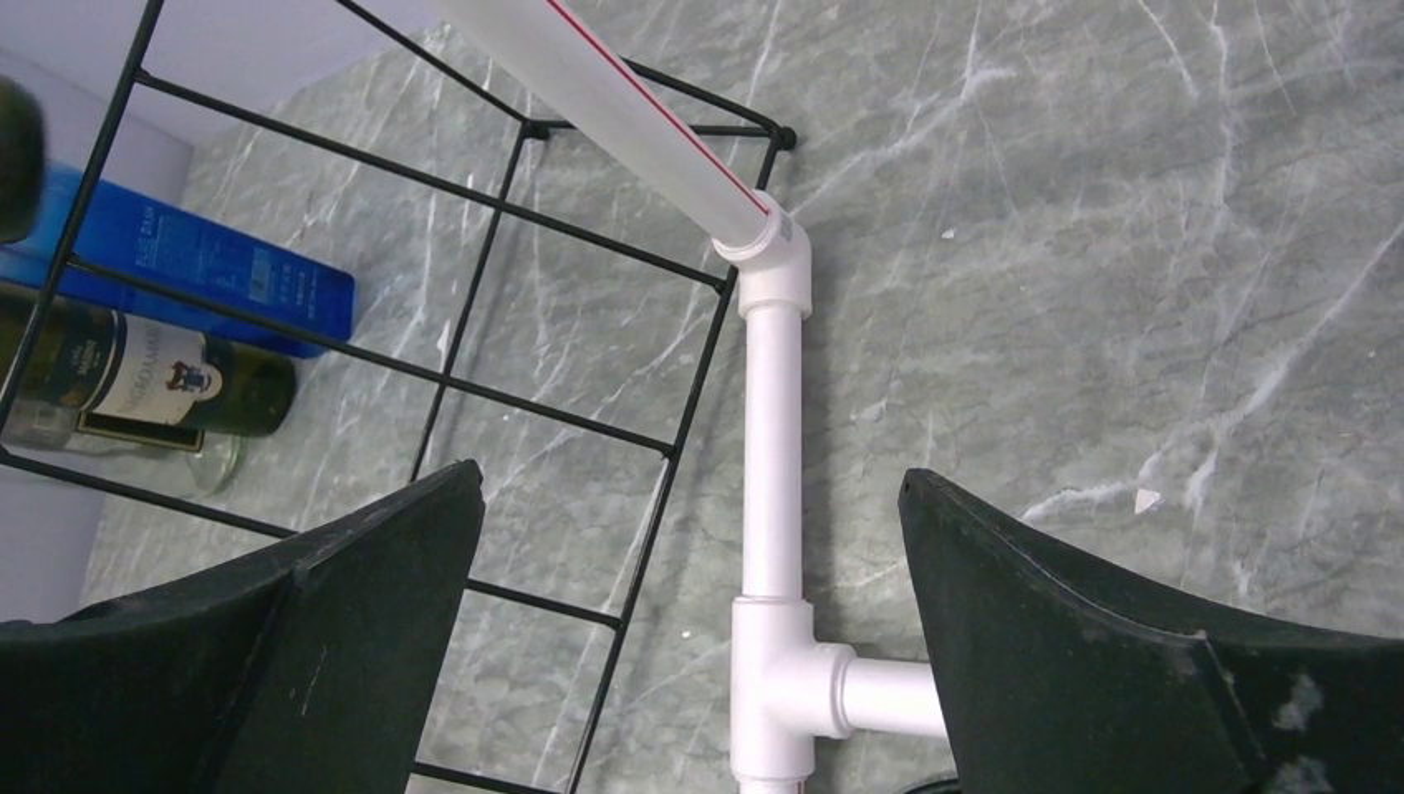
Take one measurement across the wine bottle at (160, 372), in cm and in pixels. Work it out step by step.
True size ~ 6.9 cm
Endpoints: (150, 421), (171, 326)
Size in the image = sqrt((171 - 150)**2 + (421 - 326)**2) = 97 px
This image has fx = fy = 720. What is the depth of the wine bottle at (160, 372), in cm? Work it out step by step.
Distance from the camera = focal length * true size / size in the image = 720 * 6.9 / 97 = 51.2 cm
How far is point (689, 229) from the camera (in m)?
0.395
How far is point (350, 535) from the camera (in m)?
0.099
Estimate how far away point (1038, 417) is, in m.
0.279
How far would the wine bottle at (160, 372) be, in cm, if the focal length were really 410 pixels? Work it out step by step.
Distance from the camera = focal length * true size / size in the image = 410 * 6.9 / 97 = 29.2 cm
